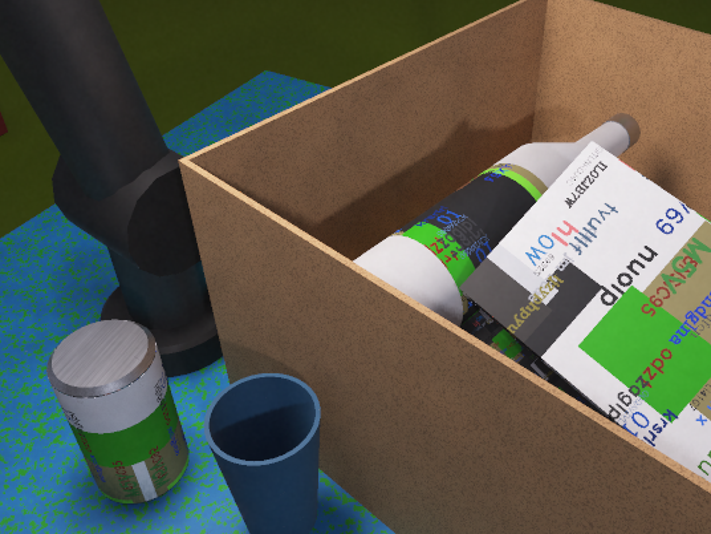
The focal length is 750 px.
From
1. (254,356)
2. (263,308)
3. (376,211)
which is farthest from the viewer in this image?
(376,211)

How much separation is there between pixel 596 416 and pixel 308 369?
0.723ft

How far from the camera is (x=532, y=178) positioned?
51.4 centimetres

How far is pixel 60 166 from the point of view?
568mm

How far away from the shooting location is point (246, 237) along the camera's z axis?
0.456m

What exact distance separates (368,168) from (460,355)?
28.0cm

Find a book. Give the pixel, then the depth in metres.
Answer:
(659, 316), 0.411 metres

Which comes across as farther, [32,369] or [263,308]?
[32,369]

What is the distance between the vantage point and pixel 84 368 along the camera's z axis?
1.563 feet

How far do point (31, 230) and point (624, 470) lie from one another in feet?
2.204

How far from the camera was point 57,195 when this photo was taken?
1.889 feet

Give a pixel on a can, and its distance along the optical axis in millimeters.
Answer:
(120, 409), 477 millimeters

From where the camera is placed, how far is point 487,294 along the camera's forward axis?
1.459 feet

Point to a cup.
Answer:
(263, 433)

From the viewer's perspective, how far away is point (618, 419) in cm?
40.1

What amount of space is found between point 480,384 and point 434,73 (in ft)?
1.092

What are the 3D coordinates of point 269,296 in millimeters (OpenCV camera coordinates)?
(-53, 18, 472)

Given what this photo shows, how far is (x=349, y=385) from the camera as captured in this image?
1.484ft

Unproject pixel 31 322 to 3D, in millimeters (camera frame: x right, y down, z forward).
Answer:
(-287, 49, 691)
